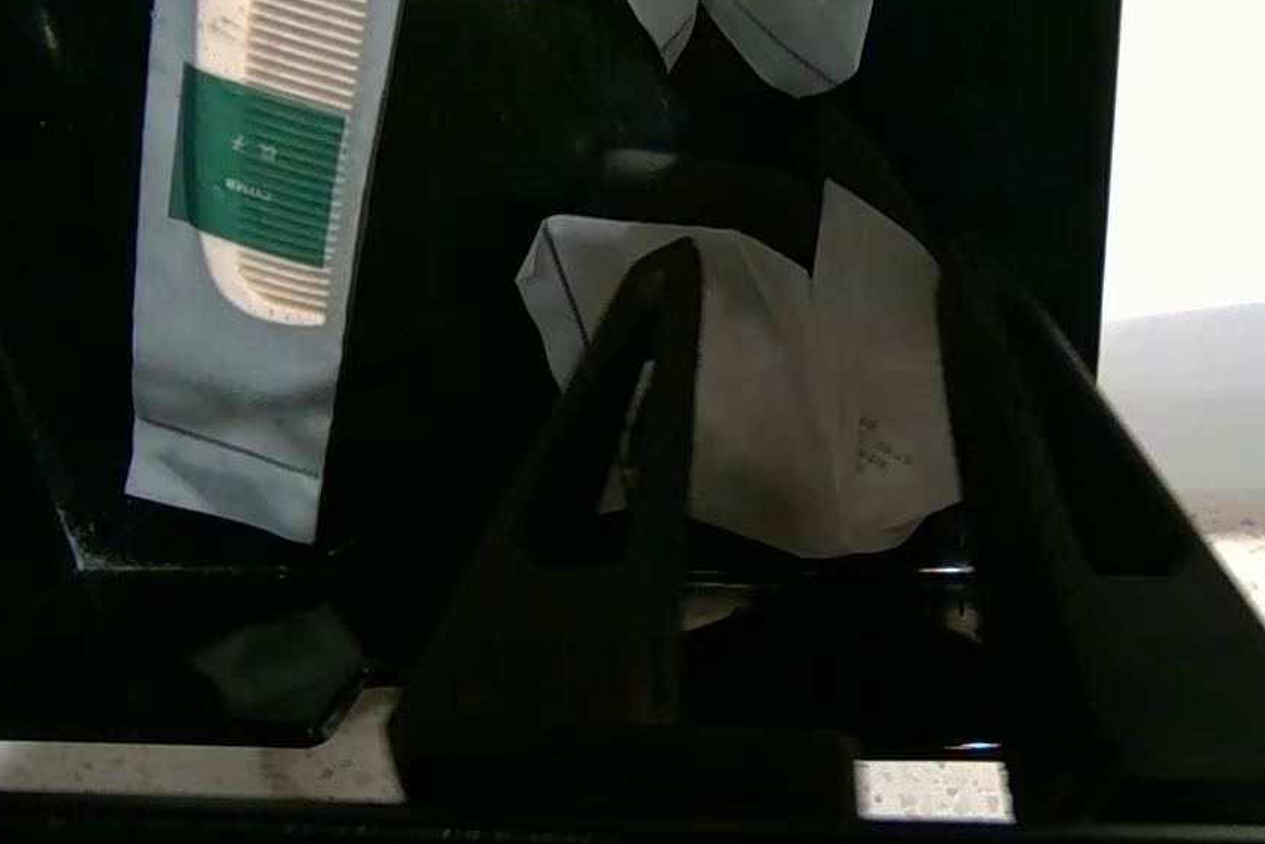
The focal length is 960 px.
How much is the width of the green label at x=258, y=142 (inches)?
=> 1.1
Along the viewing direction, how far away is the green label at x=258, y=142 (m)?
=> 0.162
